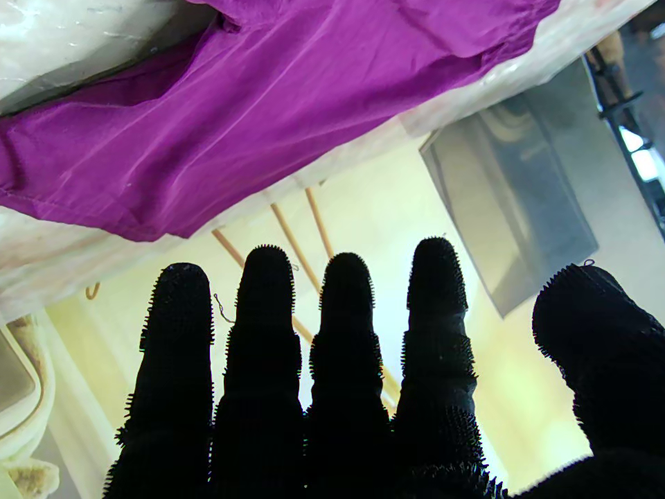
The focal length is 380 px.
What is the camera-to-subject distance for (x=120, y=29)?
14.4 cm

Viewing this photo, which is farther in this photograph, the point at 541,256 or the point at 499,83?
the point at 541,256

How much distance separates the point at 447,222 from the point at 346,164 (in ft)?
0.872

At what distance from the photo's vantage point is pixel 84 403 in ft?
1.490

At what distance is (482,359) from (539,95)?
609 millimetres

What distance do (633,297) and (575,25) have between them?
2.245 feet

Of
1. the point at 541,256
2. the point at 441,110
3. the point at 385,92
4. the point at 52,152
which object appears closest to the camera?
the point at 52,152

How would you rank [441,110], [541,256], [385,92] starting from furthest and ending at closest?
[541,256], [441,110], [385,92]

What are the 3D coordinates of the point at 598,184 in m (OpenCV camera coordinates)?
(0.634, -0.156, 0.881)

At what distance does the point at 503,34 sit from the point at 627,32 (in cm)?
147.5

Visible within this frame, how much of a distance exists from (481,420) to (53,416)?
0.620m

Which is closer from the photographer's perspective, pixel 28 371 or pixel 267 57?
pixel 267 57

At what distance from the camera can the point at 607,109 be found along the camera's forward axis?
2.981 feet

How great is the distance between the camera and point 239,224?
572mm

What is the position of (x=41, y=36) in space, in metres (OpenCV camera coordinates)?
(-0.098, -0.072, 0.131)

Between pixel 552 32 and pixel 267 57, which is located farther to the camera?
pixel 552 32

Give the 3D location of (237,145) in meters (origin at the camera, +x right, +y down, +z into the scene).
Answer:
(-0.069, -0.076, 0.279)

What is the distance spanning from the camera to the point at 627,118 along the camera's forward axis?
1.218 metres

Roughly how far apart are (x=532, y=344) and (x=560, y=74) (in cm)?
63.6

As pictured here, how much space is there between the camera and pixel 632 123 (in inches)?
48.08

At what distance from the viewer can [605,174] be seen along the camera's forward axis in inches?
35.20

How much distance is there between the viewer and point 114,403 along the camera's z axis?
1.527 ft

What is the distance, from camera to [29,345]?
1.470ft
